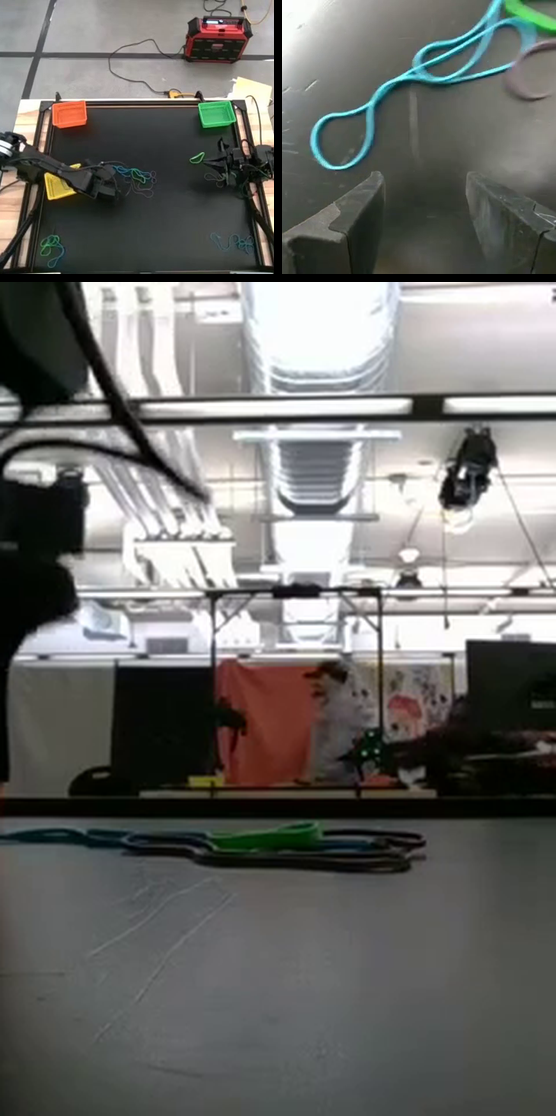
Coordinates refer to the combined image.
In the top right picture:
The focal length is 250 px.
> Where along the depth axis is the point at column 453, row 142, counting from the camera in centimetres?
~14.5 centimetres.
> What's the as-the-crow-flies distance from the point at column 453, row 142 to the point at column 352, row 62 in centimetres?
~8.4 centimetres.
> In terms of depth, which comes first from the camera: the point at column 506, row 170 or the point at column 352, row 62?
The point at column 506, row 170.
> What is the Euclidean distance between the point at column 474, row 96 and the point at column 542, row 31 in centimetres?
~5.3 centimetres.
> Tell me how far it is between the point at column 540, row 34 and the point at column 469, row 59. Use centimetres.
~4.2 centimetres.
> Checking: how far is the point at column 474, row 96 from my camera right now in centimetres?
~14.6 centimetres.
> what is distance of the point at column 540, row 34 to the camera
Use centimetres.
~14.4 centimetres.
